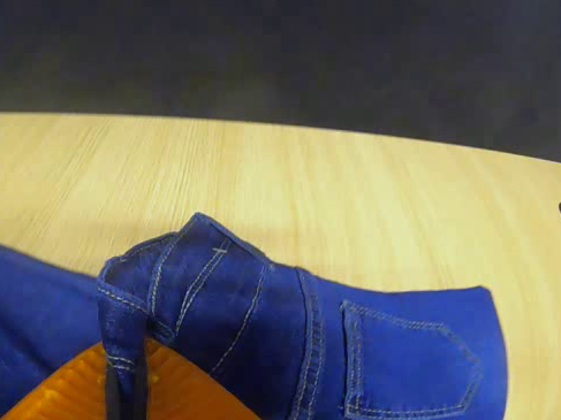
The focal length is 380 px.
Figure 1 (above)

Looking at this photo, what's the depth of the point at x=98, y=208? 0.314 m
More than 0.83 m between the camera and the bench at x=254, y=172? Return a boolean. false
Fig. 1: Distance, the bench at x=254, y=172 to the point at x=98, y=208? 0.166 m
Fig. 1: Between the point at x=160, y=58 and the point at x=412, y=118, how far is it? 0.339 m
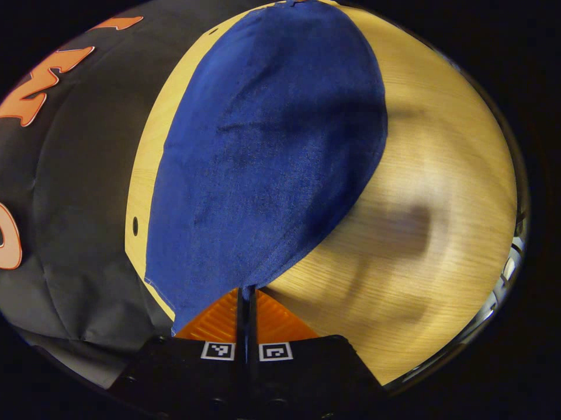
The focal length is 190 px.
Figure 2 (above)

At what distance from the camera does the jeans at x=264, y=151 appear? 0.169 m
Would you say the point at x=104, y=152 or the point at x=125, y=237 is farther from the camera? the point at x=125, y=237
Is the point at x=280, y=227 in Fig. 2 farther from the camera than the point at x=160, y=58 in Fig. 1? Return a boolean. false
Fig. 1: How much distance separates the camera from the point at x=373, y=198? 0.387 m
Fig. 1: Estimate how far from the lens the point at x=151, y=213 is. 0.320 m
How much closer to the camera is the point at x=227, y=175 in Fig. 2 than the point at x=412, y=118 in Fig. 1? 0.280 m
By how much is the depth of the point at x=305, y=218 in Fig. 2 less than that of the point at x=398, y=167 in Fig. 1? 0.296 m
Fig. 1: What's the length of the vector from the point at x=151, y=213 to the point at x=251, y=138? 0.182 m
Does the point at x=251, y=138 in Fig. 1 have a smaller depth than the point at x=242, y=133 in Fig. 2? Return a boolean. false
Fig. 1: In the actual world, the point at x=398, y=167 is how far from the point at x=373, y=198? 0.085 m
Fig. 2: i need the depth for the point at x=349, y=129 0.125 m
